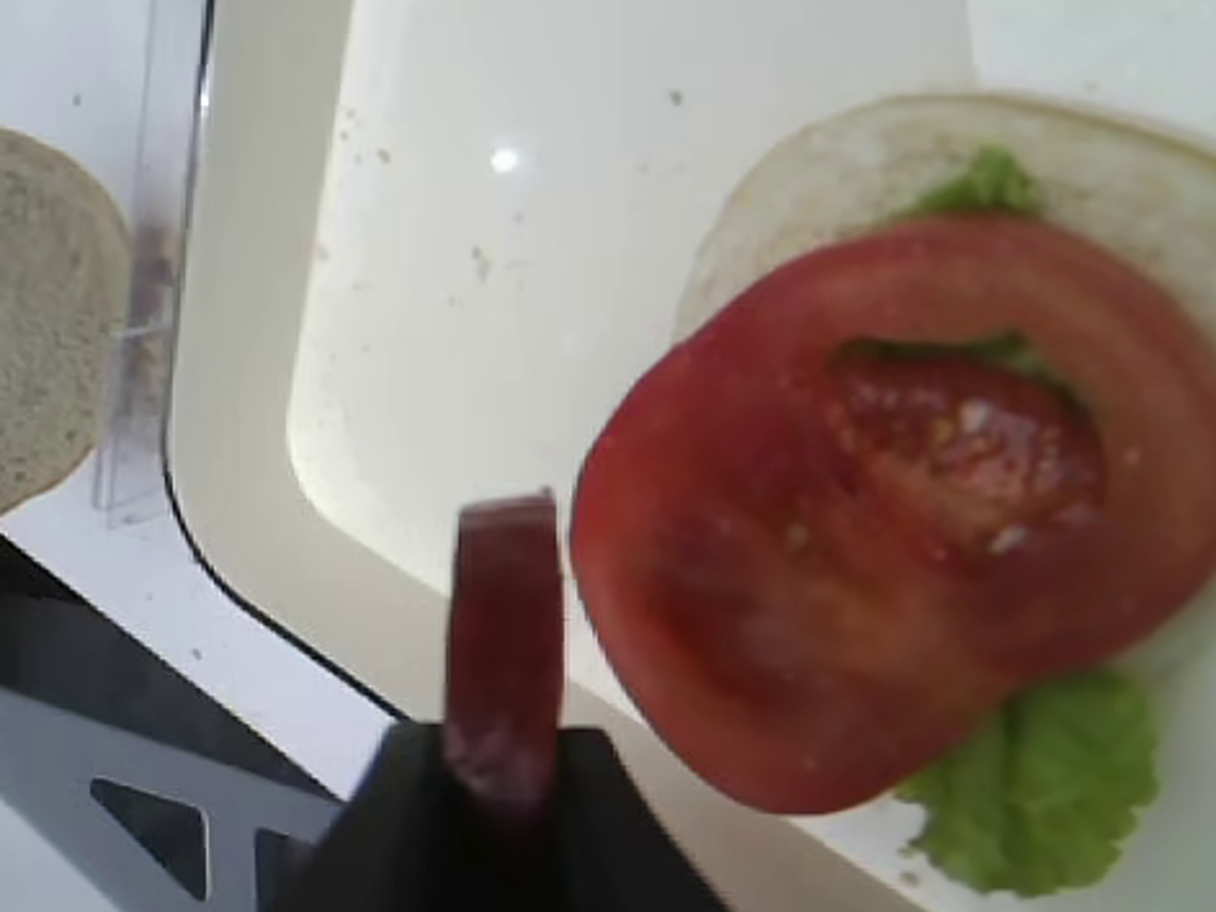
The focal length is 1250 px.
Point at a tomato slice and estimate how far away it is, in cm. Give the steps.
Pixel: (841, 542)
Endpoints: (611, 659), (1186, 320)
Size in the image = √((1186 - 611)² + (659 - 320)²) = 667 px
Real size ≈ 8.8 cm
Depth = focal length × real size / size in the image = 1250 × 8.8 / 667 = 16.5 cm
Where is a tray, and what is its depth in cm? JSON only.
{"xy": [490, 112], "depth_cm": 20.8}
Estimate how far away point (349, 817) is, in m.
0.097
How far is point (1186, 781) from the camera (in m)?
0.172
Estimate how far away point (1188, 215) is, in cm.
14.2
